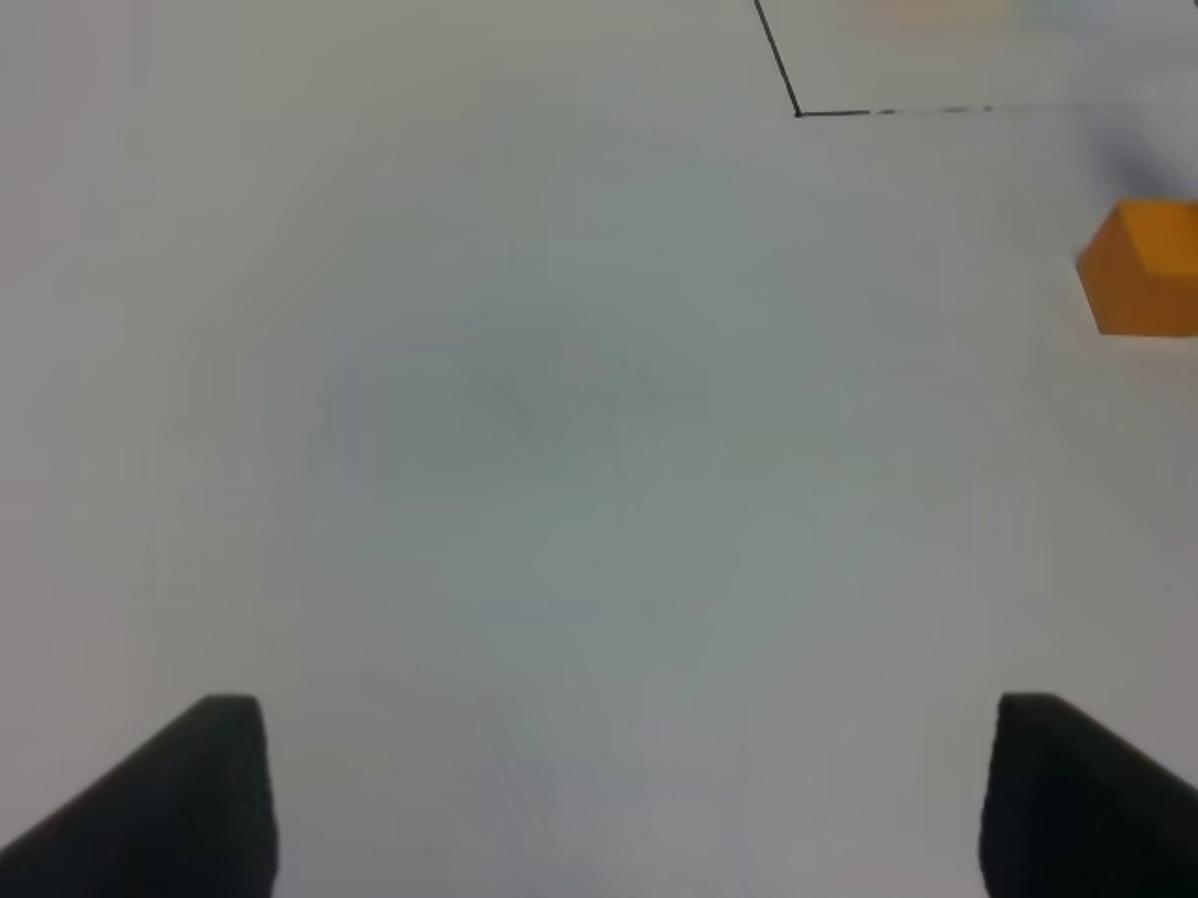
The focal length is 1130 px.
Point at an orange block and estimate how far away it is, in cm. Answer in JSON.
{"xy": [1137, 270], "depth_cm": 43.7}
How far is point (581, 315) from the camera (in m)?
0.430
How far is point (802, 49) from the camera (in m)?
0.543
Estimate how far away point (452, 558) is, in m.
0.361
